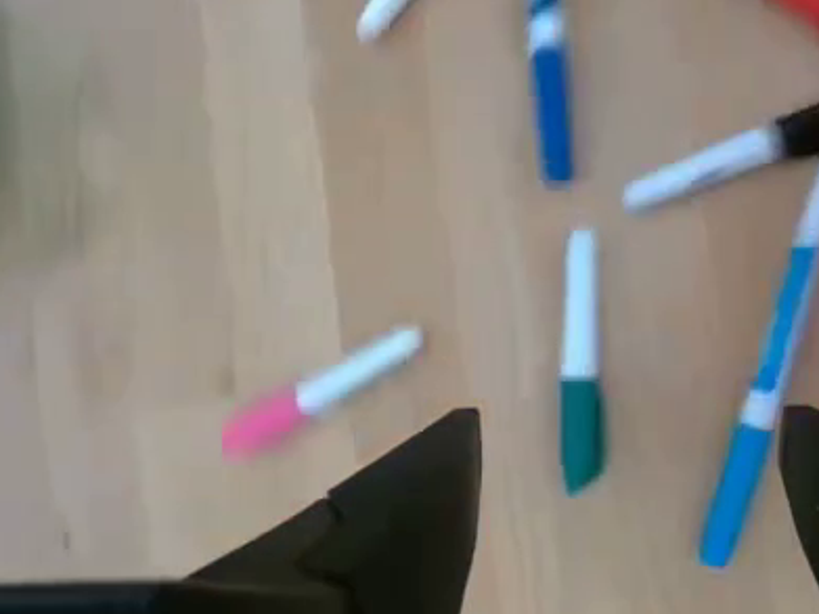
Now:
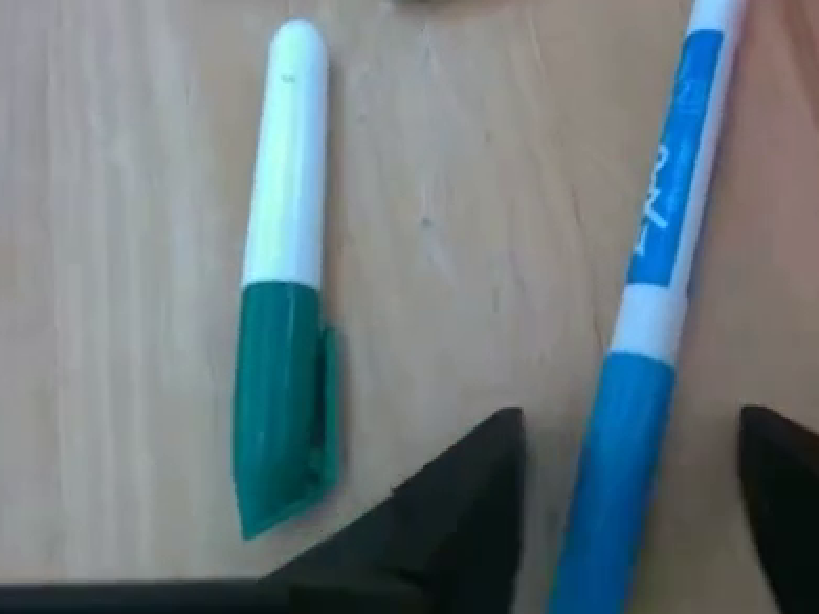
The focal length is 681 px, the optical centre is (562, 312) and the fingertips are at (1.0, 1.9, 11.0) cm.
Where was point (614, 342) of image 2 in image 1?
[743, 417]
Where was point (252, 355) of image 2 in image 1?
[569, 413]
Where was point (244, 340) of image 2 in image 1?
[563, 406]
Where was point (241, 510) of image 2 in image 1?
[568, 485]
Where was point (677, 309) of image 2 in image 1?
[776, 403]
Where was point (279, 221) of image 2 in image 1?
[578, 347]
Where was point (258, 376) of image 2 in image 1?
[573, 424]
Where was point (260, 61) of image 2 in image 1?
[560, 248]
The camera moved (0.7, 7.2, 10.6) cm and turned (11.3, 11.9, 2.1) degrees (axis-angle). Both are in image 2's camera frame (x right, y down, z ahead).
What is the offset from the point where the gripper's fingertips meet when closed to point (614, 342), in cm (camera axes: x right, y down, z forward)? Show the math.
In image 1: (743, 417)
Lens distortion: small
With the camera's turn undone = (743, 417) rotated by (-11.3, -11.9, -2.1) degrees = (609, 551)
Shift in y = 551 - 342 = 209 px
Pixels from centre = 551 - 312 = 239 px
Depth = (focal length * move down - pixels from centre * move ahead) / shift = (681 * 7.2 - 239 * 10.6) / 209 = (4903.2 - 2533.4) / 209 = 2369.8 / 209 = 11.3 cm
Right of the camera = (x - centre x) * depth / focal length = (614 - 562) * 11.3 / 681 = 0.9 cm
Down from the camera = (y - centre y) * depth / focal length = (342 - 312) * 11.3 / 681 = 0.5 cm
From the fingertips = (right, down, depth) - fingertips = (0.9, 0.5, 11.3) - (1.0, 1.9, 11.0) = (-0.1, -1.4, 0.3) cm
If I closed now, would that point be between the fingertips? maybe
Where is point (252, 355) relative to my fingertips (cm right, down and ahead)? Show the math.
In image 1: (569, 413)
Lens distortion: small
With the camera's turn undone = (569, 413) rotated by (-11.3, -11.9, -2.1) degrees = (429, 563)
Shift in y = 563 - 355 = 208 px
Pixels from centre = 563 - 312 = 251 px
Depth = (focal length * move down - pixels from centre * move ahead) / shift = (681 * 7.2 - 251 * 10.6) / 208 = (4903.2 - 2660.6) / 208 = 2242.6 / 208 = 10.8 cm
Right of the camera = (x - centre x) * depth / focal length = (252 - 562) * 10.8 / 681 = -4.9 cm
Down from the camera = (y - centre y) * depth / focal length = (355 - 312) * 10.8 / 681 = 0.7 cm
From the fingertips = (right, down, depth) - fingertips = (-4.9, 0.7, 10.8) - (1.0, 1.9, 11.0) = (-5.9, -1.2, -0.2) cm
If I closed now, would that point be between the fingertips? no
